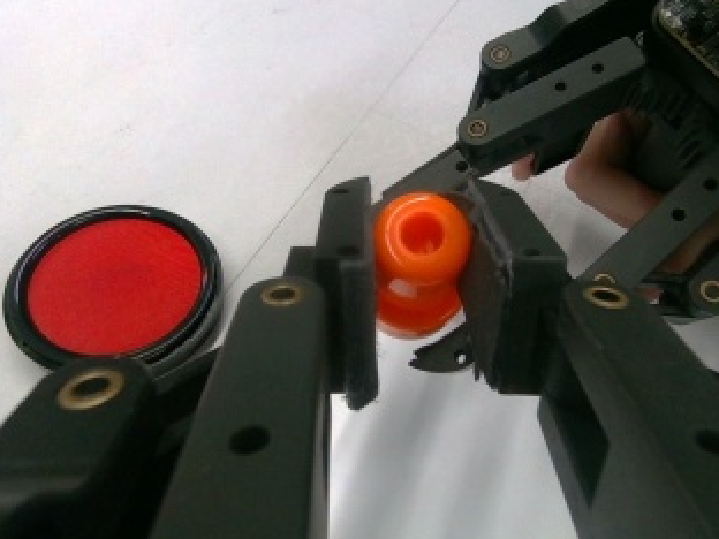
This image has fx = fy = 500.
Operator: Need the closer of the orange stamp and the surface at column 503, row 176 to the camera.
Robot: Closer: the orange stamp
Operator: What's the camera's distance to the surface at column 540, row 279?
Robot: Roughly 8.0 centimeters.
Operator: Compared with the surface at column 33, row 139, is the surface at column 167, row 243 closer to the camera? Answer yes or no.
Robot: Yes.
